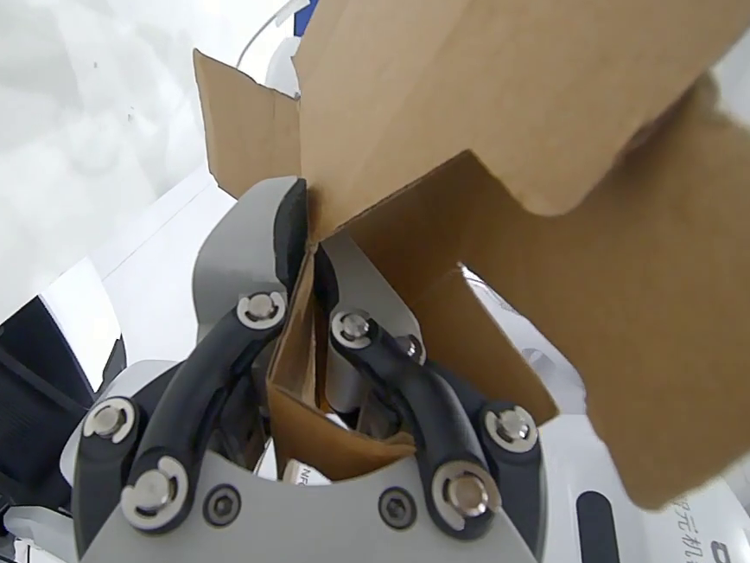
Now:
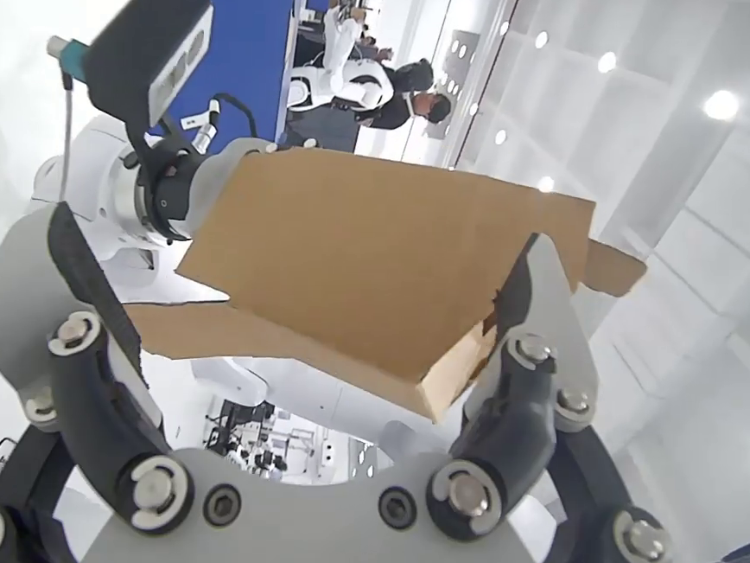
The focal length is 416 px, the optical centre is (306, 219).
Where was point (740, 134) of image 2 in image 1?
out of view
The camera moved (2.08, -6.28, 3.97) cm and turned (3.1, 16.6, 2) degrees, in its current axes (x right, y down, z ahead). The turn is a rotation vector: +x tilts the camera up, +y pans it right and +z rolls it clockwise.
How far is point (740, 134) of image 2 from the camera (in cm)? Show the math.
In image 1: out of view, so can't triangulate
Estimated depth ≈ 377.8 cm
